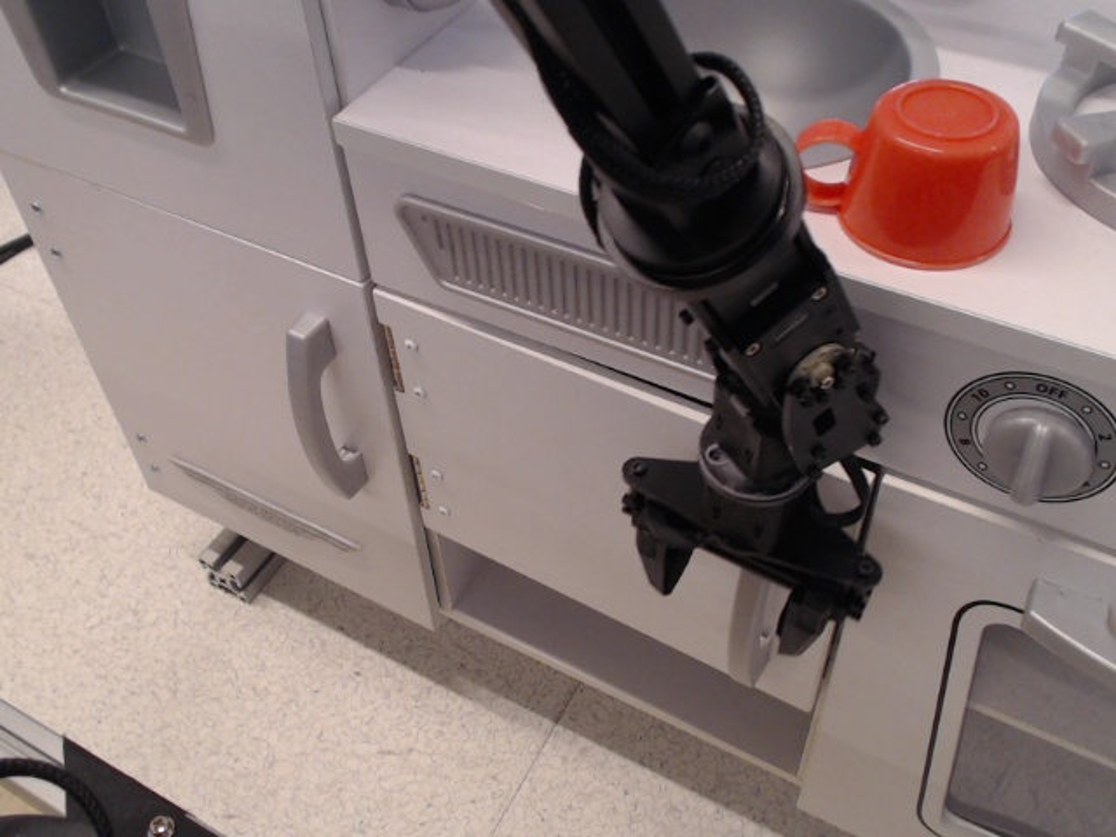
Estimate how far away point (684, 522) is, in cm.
41.7
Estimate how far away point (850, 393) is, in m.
0.313
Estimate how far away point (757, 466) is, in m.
0.340
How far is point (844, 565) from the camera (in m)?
0.382
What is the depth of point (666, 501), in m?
0.403
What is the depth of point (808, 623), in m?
0.398
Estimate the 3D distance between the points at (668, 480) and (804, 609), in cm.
6.9
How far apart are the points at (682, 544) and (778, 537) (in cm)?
6.4
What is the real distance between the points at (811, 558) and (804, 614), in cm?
2.4
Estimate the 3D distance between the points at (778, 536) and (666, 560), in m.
0.058
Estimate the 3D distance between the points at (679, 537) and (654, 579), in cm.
2.9
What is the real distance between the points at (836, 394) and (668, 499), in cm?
10.9
